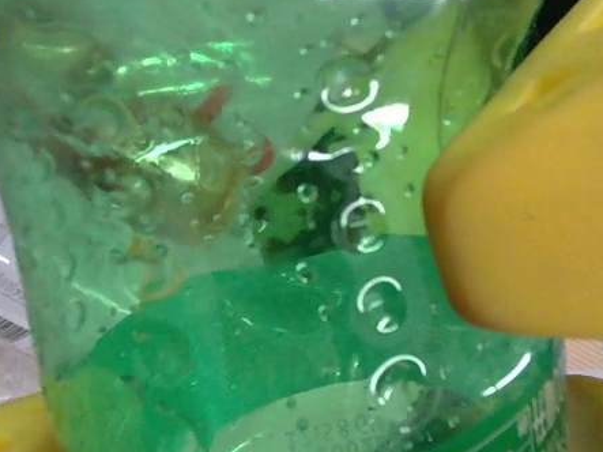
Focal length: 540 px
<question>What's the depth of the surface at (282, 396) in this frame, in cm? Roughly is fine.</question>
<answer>Roughly 7 cm</answer>
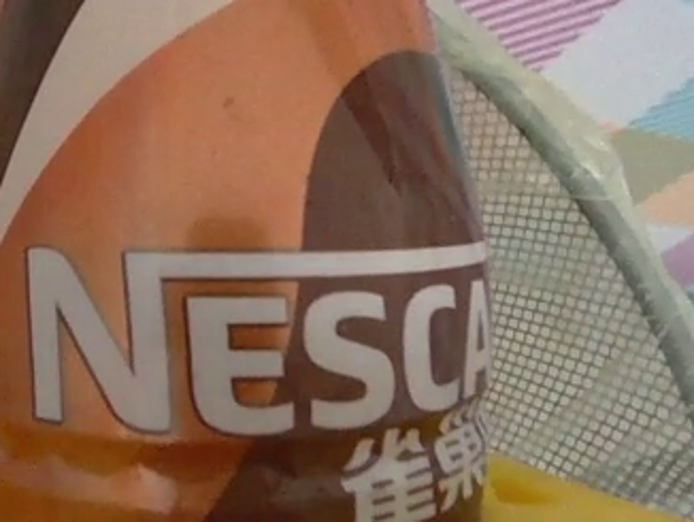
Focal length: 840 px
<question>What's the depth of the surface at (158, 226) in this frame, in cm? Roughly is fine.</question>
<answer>Roughly 6 cm</answer>
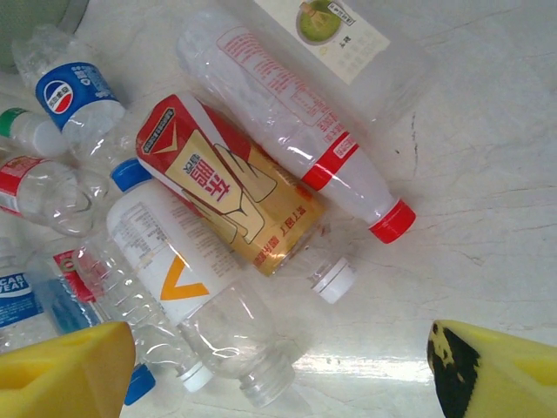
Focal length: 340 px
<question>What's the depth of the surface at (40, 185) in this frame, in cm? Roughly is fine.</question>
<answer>Roughly 30 cm</answer>
